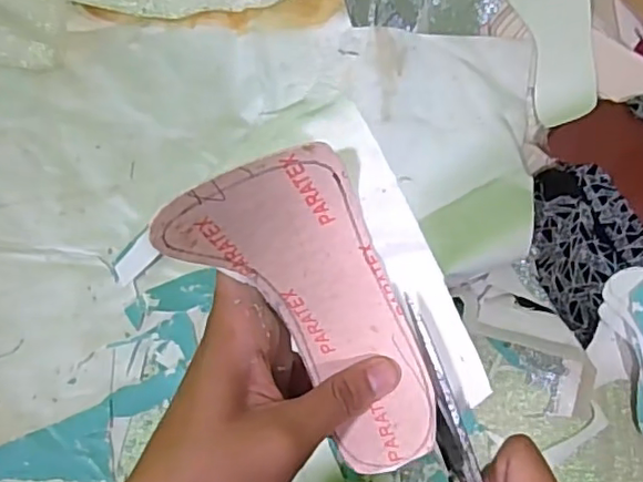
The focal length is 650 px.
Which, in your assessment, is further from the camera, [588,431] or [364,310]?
[588,431]

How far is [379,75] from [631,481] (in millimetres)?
468

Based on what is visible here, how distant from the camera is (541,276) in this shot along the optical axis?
641 millimetres

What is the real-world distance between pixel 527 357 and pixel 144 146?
0.444 metres

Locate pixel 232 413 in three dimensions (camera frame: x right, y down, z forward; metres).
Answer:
(-0.035, 0.069, 0.253)

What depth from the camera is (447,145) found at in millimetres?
668

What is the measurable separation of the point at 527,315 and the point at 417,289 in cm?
38.8

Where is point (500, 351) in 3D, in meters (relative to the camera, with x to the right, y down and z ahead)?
(0.177, 0.111, 0.637)

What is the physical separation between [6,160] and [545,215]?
21.66 inches

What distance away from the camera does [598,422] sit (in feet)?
2.035

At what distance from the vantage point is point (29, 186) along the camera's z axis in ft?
2.231

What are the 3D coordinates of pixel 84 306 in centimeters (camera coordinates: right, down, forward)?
(-24.1, 6.8, 66.3)

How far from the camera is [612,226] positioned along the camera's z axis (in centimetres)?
63.6

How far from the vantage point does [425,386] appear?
11.00 inches

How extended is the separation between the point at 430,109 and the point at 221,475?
50.2 centimetres

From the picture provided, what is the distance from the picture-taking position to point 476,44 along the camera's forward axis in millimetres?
682

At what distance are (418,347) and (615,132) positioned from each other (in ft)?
1.503

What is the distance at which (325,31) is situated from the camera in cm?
67.5

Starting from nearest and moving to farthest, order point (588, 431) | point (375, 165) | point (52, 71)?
point (375, 165), point (588, 431), point (52, 71)

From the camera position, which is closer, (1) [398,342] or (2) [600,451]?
(1) [398,342]

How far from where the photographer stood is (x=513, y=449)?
28.8 cm

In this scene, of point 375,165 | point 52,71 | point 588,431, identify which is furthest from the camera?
point 52,71

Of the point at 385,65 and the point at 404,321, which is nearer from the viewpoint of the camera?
the point at 404,321
